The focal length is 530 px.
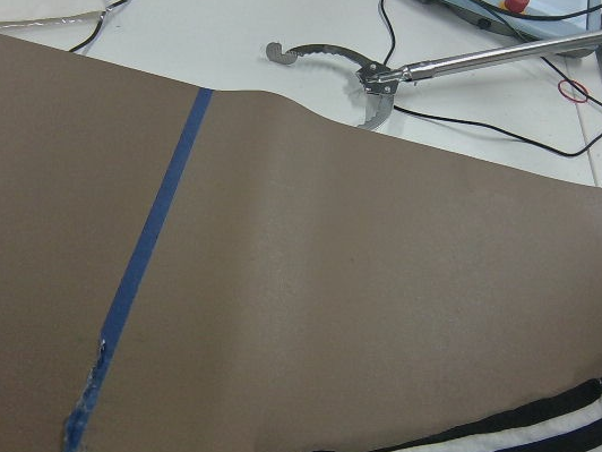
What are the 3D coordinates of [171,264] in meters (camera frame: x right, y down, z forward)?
(-0.073, 0.022, 0.298)

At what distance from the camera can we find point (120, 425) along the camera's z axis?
246mm

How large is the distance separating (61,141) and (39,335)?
0.13 meters

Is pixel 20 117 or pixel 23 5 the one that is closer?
pixel 20 117

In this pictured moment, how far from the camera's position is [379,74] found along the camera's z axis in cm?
56.0

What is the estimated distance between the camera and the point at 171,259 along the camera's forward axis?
0.981ft

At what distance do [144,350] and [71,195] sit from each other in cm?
10.7

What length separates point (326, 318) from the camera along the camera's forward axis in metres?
0.30

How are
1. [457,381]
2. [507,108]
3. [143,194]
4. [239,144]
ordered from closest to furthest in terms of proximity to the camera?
1. [457,381]
2. [143,194]
3. [239,144]
4. [507,108]

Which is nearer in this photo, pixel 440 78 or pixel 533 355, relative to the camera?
pixel 533 355

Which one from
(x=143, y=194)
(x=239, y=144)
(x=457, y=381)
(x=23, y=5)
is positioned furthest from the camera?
(x=23, y=5)

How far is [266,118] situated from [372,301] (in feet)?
0.50

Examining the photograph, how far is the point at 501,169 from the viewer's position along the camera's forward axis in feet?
1.30

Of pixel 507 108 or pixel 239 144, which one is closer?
pixel 239 144

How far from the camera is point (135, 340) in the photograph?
0.27 metres

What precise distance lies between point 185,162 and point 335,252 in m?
0.11

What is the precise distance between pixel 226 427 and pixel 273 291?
78 millimetres

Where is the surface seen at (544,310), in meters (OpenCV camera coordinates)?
(0.154, 0.054, 0.331)

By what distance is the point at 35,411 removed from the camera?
24.3 centimetres

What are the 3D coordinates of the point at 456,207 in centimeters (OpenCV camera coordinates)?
(10.8, -1.3, 36.5)

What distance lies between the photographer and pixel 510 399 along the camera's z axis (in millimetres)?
293

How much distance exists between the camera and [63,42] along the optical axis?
1.749ft

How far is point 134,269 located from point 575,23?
0.68 meters
